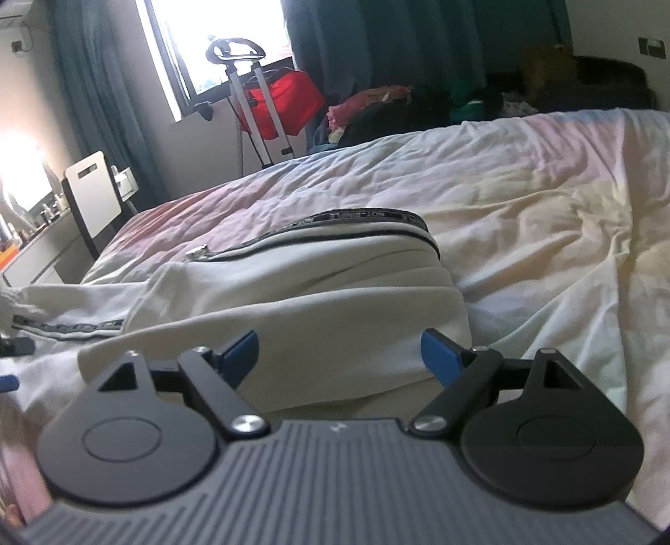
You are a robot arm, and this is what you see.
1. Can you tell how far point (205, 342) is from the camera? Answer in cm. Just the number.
14.1
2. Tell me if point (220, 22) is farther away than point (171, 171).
no
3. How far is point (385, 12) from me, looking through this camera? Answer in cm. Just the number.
118.2
